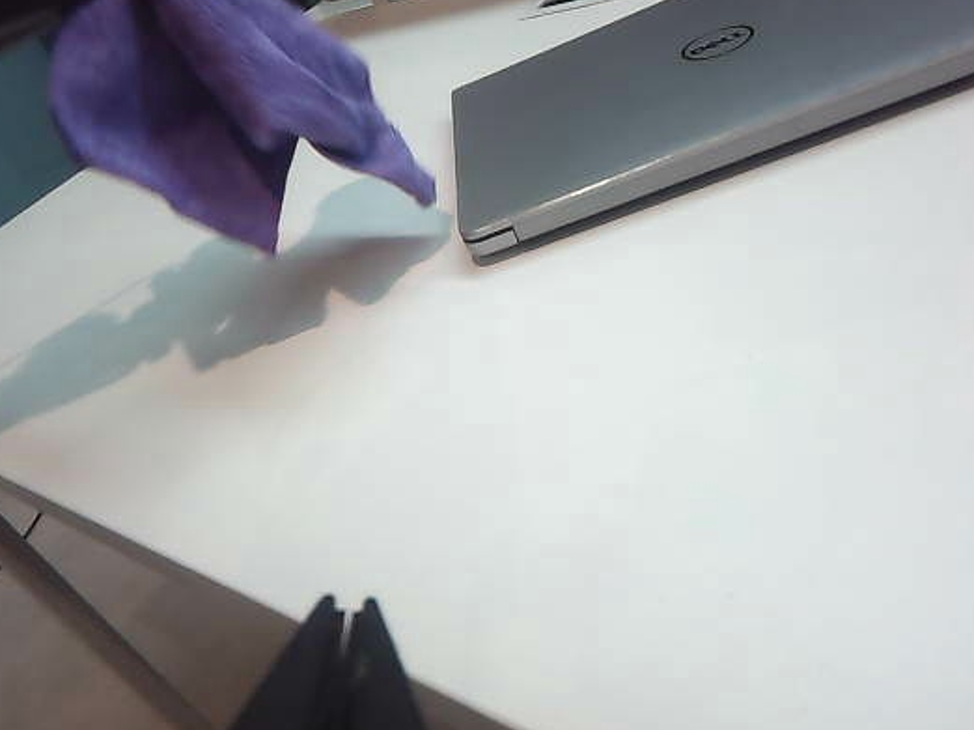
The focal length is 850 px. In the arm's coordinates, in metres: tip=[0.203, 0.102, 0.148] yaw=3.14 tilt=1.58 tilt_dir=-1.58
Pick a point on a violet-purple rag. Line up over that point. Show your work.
Violet-purple rag: at (193, 79)
Going straight down, the gripper lands: below the image
Error right in the image ≈ -0.117 m
Error up in the image ≈ 0.338 m
Image right, in the arm's axes = (cos(yaw), sin(yaw)) = (cos(3.14), sin(3.14)) = (-1.000, 0.002)
Image up, in the arm's axes = (-sin(yaw), cos(yaw)) = (-0.002, -1.000)
Move = error right × image right + error up × image up = -0.117 × (-1.000, 0.002) + 0.338 × (-0.002, -1.000) = (0.116, -0.338) m
New position = tip + move = (0.203, 0.102) + (0.116, -0.338) = (0.319, -0.236) m
Length of the move = √(0.116² + (-0.338)²) = 0.357 m
Lined up before moving (within 0.02 m)? 0.357 ≥ 0.02, so no
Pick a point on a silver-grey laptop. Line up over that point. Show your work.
Silver-grey laptop: at (890, 6)
Going straight down, the gripper lands: below the image
Error right in the image ≈ 0.211 m
Error up in the image ≈ 0.385 m
Image right, in the arm's axes = (cos(yaw), sin(yaw)) = (cos(3.14), sin(3.14)) = (-1.000, 0.002)
Image up, in the arm's axes = (-sin(yaw), cos(yaw)) = (-0.002, -1.000)
Move = error right × image right + error up × image up = 0.211 × (-1.000, 0.002) + 0.385 × (-0.002, -1.000) = (-0.212, -0.385) m
New position = tip + move = (0.203, 0.102) + (-0.212, -0.385) = (-0.009, -0.283) m
Length of the move = √((-0.212)² + (-0.385)²) = 0.440 m
Lined up before moving (within 0.02 m)? 0.440 ≥ 0.02, so no
